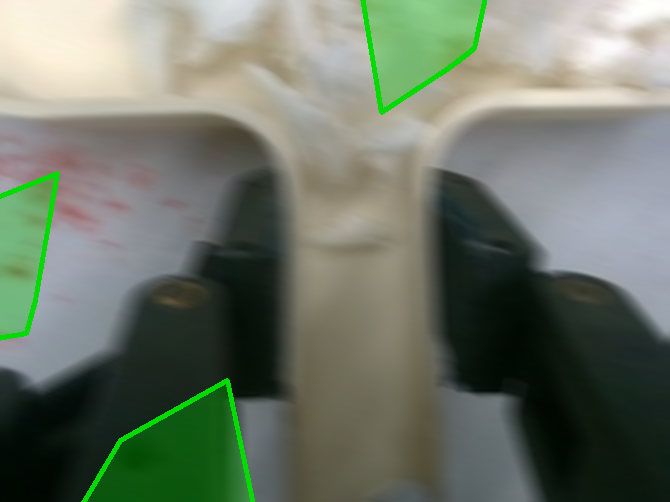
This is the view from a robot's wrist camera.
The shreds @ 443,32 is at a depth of 0.087m.
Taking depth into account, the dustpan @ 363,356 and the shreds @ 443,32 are 0.059m apart.
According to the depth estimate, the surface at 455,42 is 0.096m from the camera.
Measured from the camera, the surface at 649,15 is 0.092m away.
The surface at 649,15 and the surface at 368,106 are 0.052m apart.
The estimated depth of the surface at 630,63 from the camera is 0.093m.
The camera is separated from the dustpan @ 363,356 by 0.097m.
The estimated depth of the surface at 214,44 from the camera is 0.098m.
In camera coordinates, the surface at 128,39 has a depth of 0.103m.
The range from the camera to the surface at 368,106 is 0.091m.
